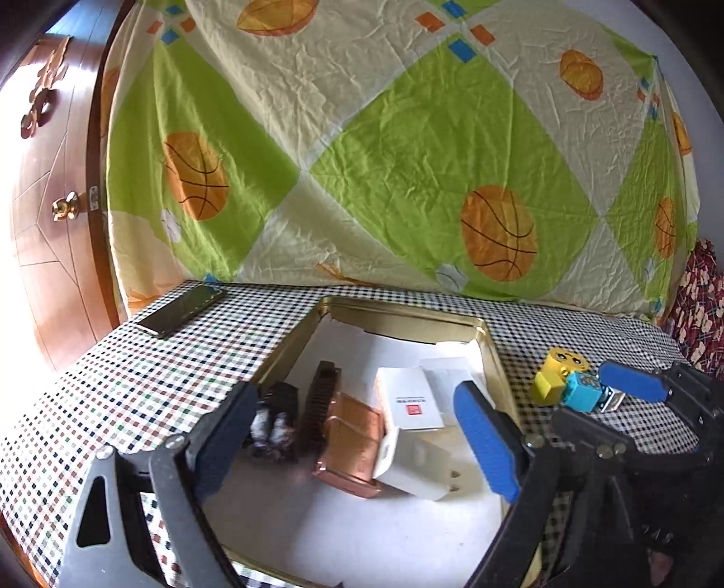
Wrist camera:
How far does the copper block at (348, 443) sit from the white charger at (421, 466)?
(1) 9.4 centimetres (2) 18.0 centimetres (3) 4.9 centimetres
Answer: 3
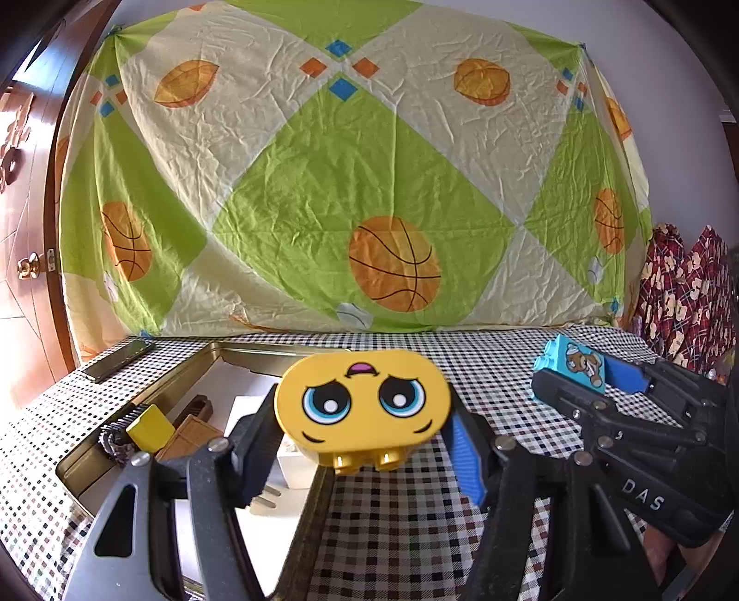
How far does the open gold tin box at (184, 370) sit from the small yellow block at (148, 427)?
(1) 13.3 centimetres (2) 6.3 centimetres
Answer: 1
